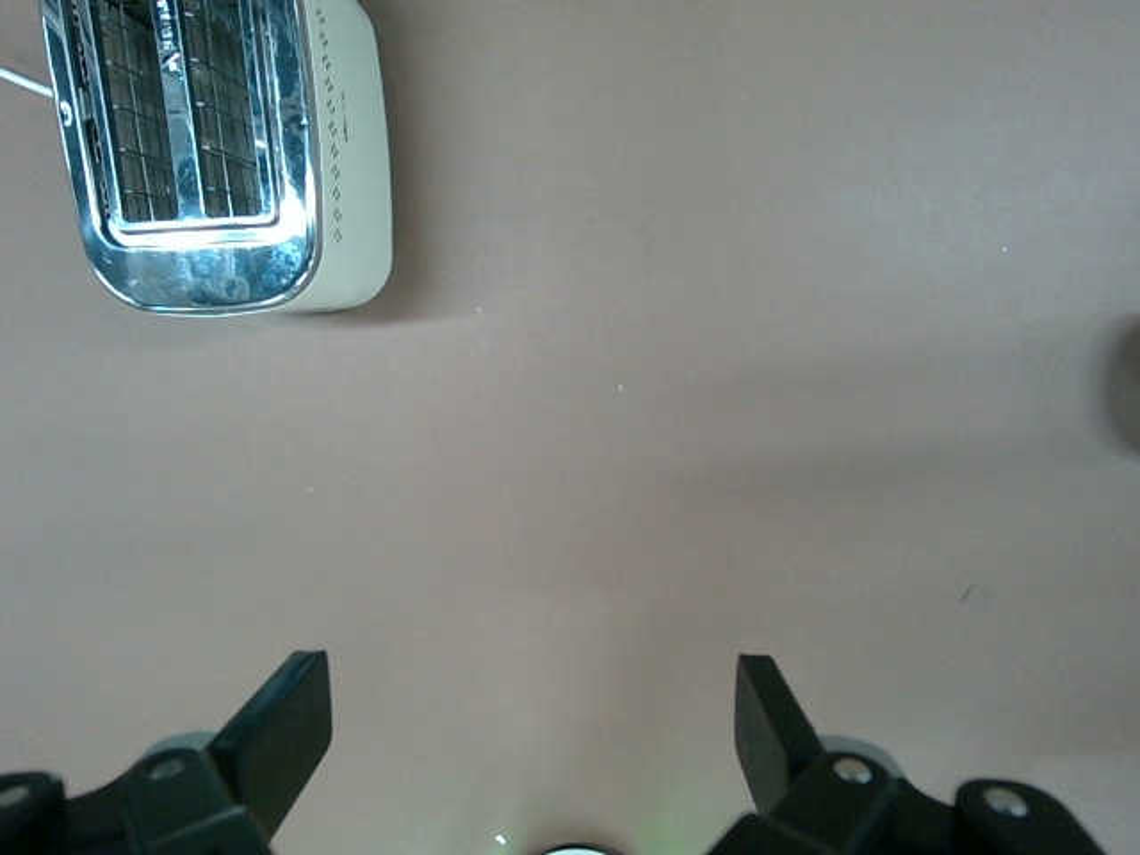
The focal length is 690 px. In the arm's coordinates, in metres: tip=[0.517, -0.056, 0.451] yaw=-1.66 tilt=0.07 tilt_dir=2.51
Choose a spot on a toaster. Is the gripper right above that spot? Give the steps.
Toaster: pixel (214, 152)
Where the gripper would land: (582, 430)
Gap right in the image ≈ -0.231 m
Gap up in the image ≈ 0.204 m
Image right, in the arm's axes = (cos(yaw), sin(yaw)) = (cos(-1.66), sin(-1.66)) = (-0.089, -0.996)
Image up, in the arm's axes = (-sin(yaw), cos(yaw)) = (0.996, -0.089)
Move = gap right * image right + gap up * image up = -0.231 * (-0.089, -0.996) + 0.204 * (0.996, -0.089) = (0.224, 0.212) m
Target = tip + move = (0.517, -0.056) + (0.224, 0.212) = (0.741, 0.156) m
Length of the move = sqrt(0.224^2 + 0.212^2) = 0.308 m
Lined up (within 0.02 m)? 0.308 >= 0.02, so no
